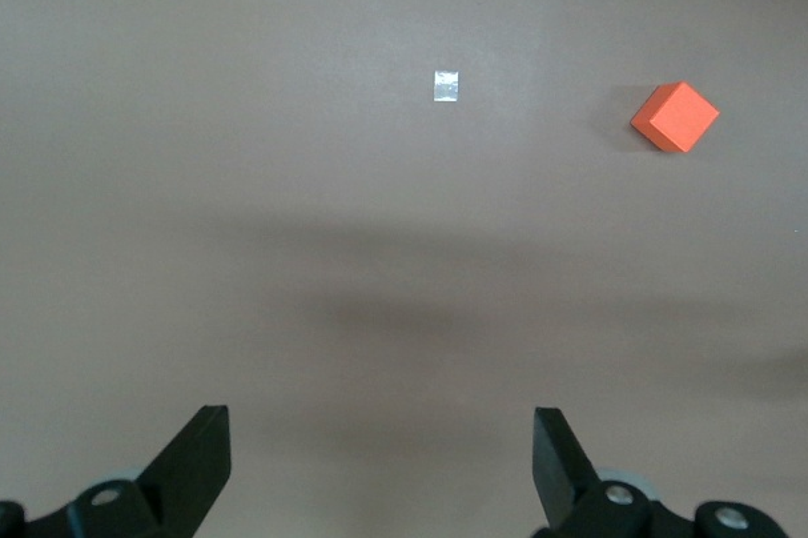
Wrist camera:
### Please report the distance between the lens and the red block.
Approx. 49.0 centimeters

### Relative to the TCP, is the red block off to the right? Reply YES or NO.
YES

